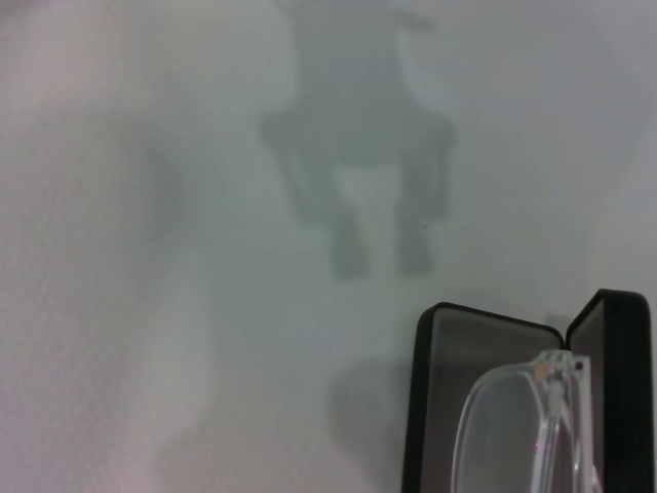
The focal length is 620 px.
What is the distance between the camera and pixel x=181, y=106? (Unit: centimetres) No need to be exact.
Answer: 29 centimetres
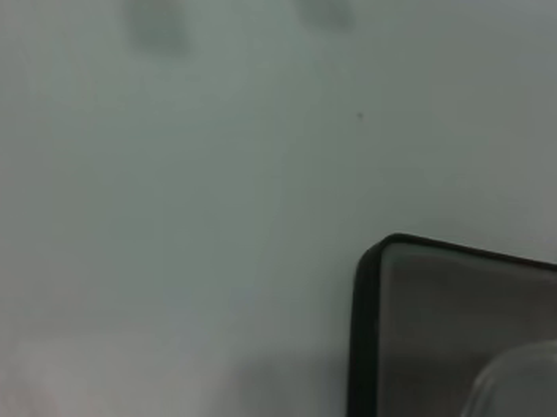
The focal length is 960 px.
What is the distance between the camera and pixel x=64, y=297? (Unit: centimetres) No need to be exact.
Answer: 24 centimetres
